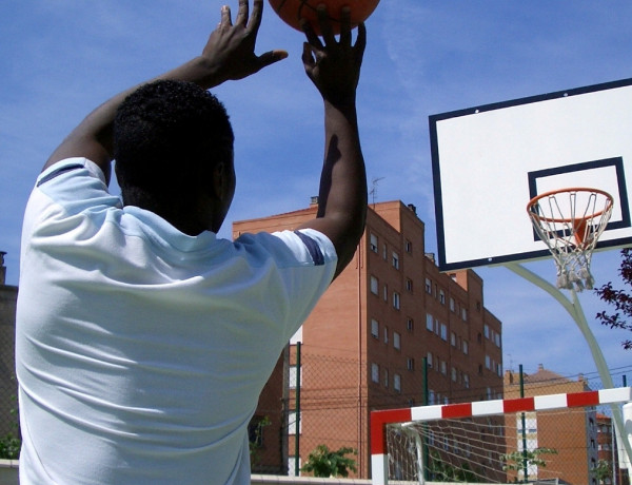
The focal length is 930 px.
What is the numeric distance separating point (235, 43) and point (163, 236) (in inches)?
23.0

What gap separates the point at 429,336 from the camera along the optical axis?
55.6 metres

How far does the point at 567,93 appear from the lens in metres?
10.2

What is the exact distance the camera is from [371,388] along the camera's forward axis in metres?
44.3

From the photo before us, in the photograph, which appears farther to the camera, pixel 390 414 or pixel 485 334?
pixel 485 334

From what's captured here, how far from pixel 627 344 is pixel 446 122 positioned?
4.02m

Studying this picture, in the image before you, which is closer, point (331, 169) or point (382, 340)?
point (331, 169)

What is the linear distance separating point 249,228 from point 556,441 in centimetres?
2986

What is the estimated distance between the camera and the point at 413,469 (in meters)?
10.2

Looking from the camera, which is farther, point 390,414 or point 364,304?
point 364,304

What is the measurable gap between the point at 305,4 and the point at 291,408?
946 inches

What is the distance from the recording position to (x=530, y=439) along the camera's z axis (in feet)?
48.0

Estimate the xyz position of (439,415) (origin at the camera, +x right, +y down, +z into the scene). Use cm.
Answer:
(106, 149, 802)

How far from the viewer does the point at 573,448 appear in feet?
85.1

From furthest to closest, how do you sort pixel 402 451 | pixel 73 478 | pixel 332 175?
pixel 402 451 > pixel 332 175 > pixel 73 478

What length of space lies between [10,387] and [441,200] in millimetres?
10529

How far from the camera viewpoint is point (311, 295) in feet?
5.06

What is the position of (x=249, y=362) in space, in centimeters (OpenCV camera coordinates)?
(-10, 18, 143)

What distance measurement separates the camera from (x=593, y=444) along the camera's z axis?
2469 cm

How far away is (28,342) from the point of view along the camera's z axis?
1.37 m

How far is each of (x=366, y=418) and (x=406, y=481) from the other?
1188 inches

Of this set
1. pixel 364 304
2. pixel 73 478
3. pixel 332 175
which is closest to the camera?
pixel 73 478

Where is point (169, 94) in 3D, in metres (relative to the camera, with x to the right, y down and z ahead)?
(-0.23, -0.23, 1.46)
